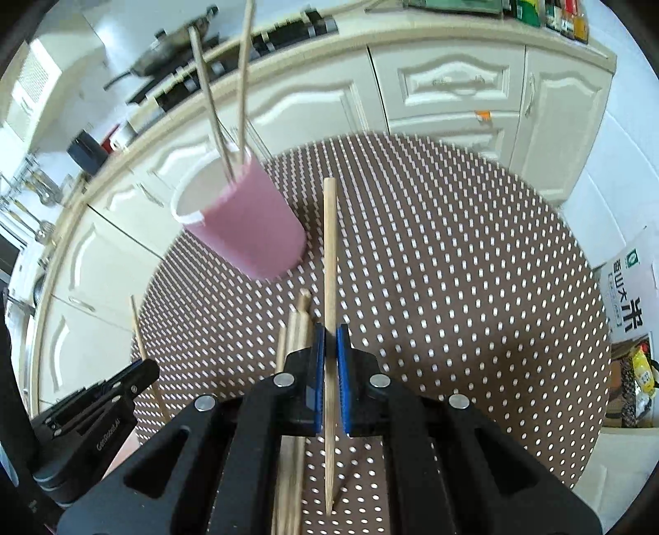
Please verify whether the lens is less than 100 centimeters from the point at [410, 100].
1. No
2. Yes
2. Yes

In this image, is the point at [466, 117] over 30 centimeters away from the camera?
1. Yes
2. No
1. Yes

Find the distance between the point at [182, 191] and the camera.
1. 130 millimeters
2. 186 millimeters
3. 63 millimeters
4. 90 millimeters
2. 186 millimeters

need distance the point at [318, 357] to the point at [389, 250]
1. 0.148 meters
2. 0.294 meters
1. 0.148 meters

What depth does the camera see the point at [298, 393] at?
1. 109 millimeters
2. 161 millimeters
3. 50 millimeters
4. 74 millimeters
4. 74 millimeters

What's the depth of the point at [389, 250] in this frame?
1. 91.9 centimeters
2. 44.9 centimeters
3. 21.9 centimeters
3. 21.9 centimeters

